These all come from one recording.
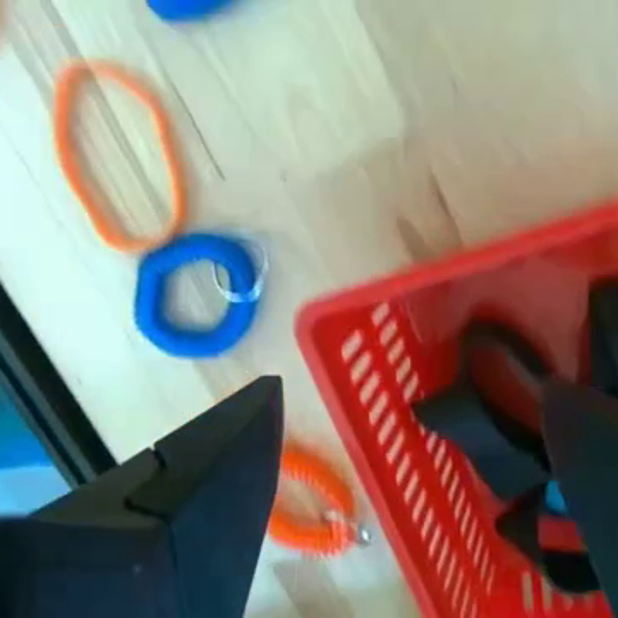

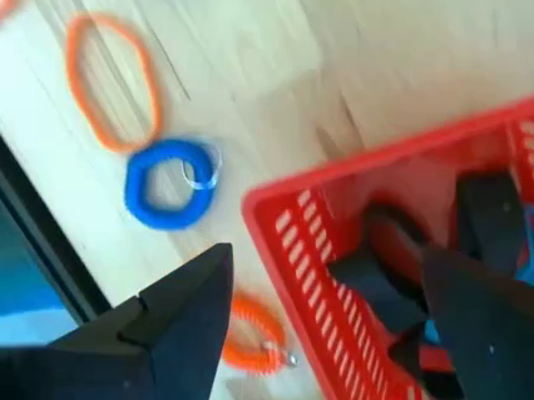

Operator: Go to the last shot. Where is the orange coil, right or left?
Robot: left
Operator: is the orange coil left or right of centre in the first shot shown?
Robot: left
